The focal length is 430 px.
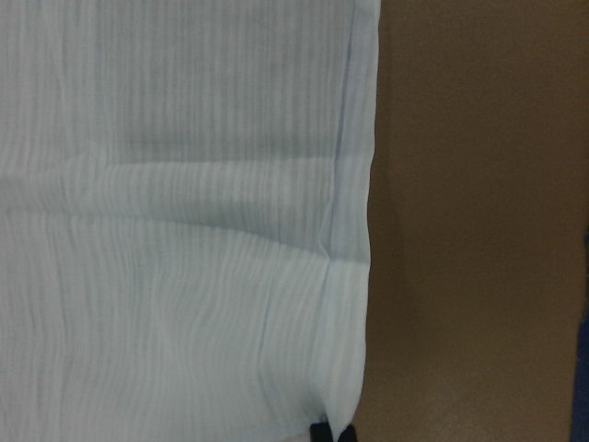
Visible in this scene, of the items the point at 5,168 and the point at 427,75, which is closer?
the point at 427,75

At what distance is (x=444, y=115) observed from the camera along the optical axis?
7.39 inches

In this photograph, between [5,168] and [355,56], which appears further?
[5,168]

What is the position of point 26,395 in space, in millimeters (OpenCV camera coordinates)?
(-141, 92, 222)

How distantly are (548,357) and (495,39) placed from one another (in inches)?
5.67

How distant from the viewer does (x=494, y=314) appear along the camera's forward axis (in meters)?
0.194

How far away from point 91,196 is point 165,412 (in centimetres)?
11.4

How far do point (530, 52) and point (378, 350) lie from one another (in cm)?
14.8

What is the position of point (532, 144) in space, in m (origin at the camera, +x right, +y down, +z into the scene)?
(0.103, -0.033, 0.185)

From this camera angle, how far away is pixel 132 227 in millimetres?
207

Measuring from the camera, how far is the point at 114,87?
7.90 inches

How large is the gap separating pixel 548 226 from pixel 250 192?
13.4 cm

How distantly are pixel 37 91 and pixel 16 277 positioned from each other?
0.093 metres

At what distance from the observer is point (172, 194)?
20.3cm

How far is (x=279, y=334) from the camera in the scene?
0.198 m

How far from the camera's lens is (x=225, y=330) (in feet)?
0.676

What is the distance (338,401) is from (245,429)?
56 mm

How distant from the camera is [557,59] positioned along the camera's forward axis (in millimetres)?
181

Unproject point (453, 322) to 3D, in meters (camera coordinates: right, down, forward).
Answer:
(0.073, 0.048, 0.196)

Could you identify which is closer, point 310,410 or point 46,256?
point 310,410

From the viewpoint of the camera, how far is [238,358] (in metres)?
0.205
